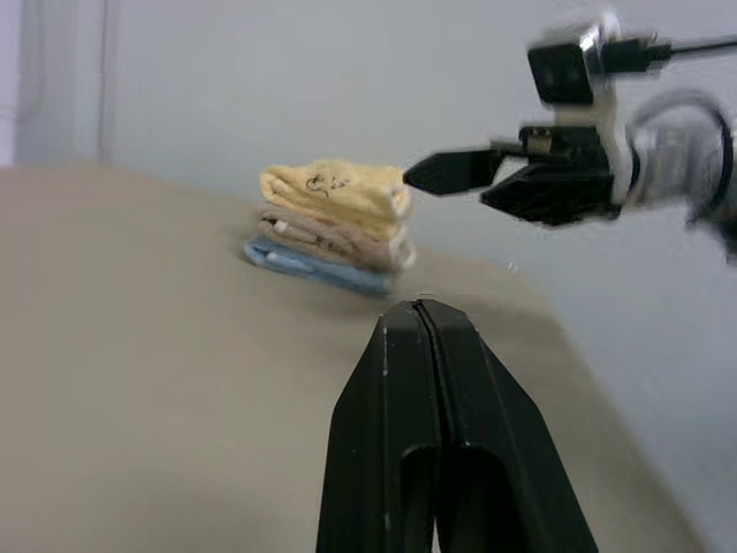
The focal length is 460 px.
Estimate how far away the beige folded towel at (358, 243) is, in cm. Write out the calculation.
Real size ≈ 17.8 cm
Opposite edges: (260, 227), (414, 252)
Size in pixels = √((414 - 260)² + (252 - 227)²) = 156 px
Distance = focal length · real size / size in pixels = 460 · 17.8 / 156 = 52.5 cm
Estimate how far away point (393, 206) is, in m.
0.48
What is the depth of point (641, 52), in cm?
27.1
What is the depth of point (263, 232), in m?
0.51
